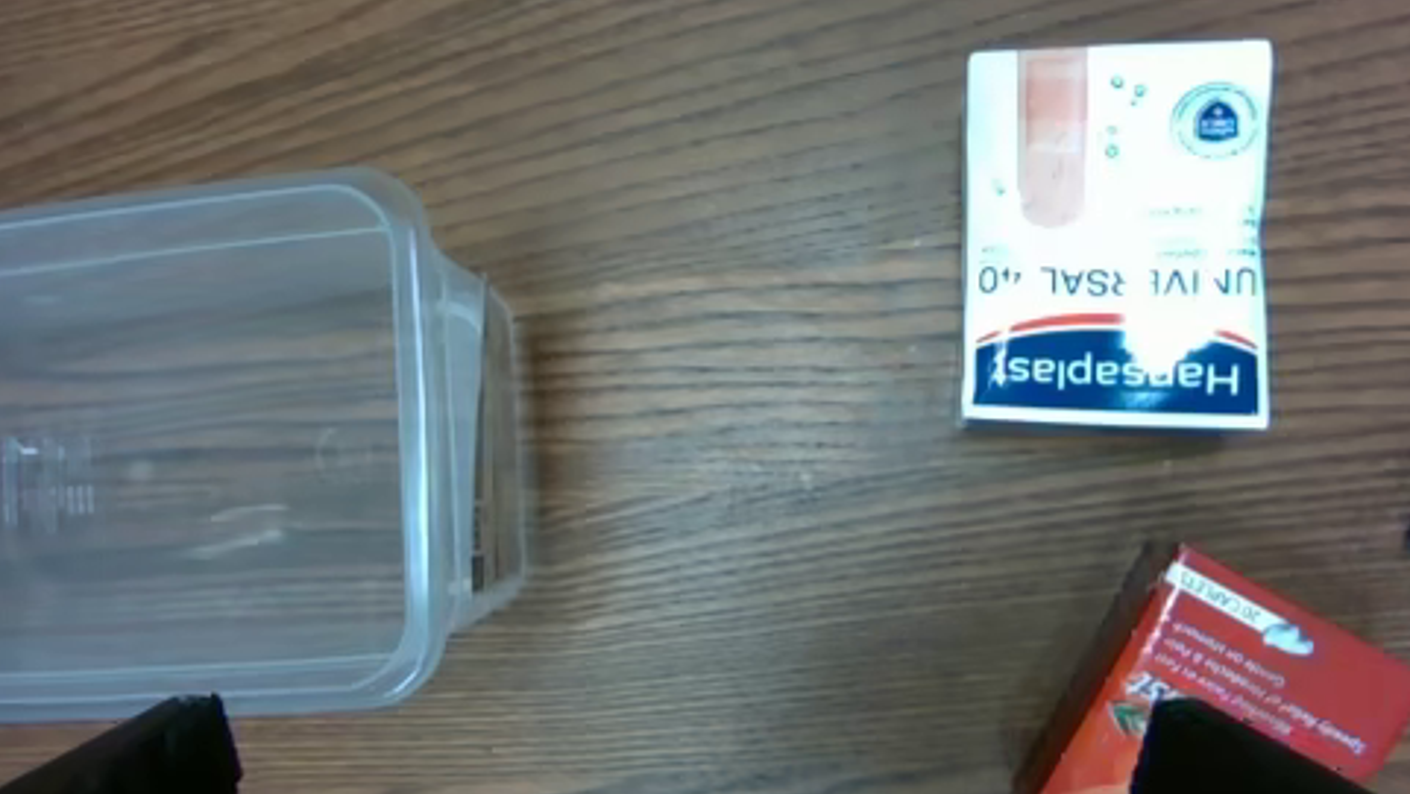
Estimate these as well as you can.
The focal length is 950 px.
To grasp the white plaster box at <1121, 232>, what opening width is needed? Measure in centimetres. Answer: 7.6
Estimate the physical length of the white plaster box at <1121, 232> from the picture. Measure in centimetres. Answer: 10.7
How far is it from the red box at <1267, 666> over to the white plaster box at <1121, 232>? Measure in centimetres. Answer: 12.1
